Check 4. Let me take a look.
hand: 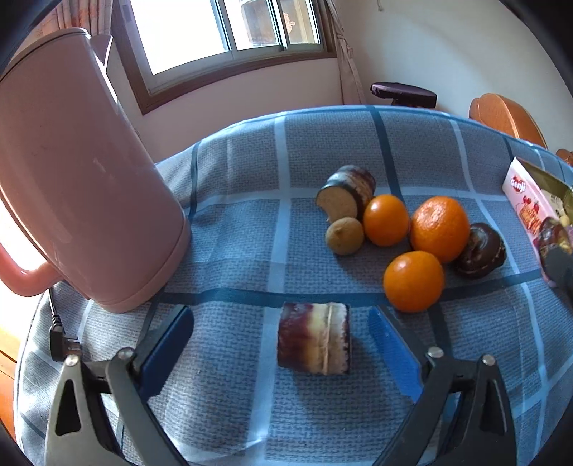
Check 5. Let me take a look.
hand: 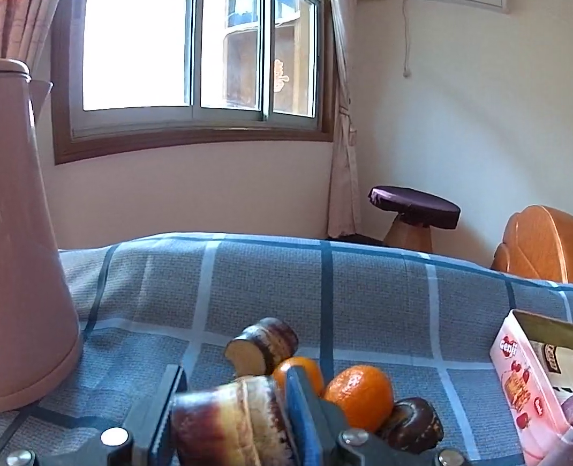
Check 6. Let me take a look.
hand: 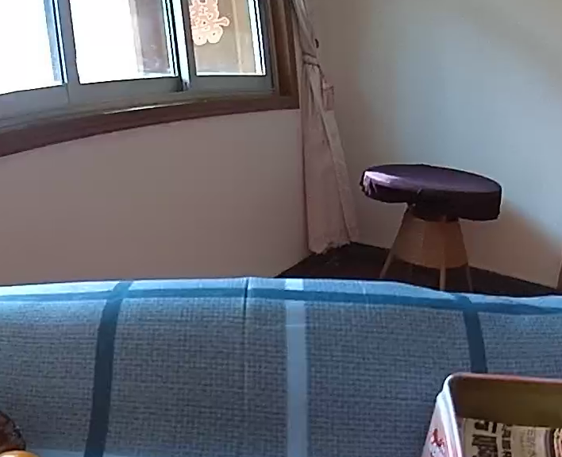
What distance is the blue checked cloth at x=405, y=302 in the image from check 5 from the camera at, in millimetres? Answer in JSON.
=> {"result_mm": 278}
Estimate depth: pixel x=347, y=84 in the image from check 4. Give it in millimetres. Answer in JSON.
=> {"result_mm": 1639}
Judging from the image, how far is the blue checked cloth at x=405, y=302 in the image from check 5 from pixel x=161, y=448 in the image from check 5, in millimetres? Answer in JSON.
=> {"result_mm": 254}
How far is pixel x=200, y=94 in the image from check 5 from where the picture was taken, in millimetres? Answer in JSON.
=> {"result_mm": 1266}
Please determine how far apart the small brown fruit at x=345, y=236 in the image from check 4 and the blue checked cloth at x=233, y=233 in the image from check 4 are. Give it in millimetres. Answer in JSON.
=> {"result_mm": 93}
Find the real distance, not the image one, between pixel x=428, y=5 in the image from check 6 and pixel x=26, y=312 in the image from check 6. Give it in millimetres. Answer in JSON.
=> {"result_mm": 2409}
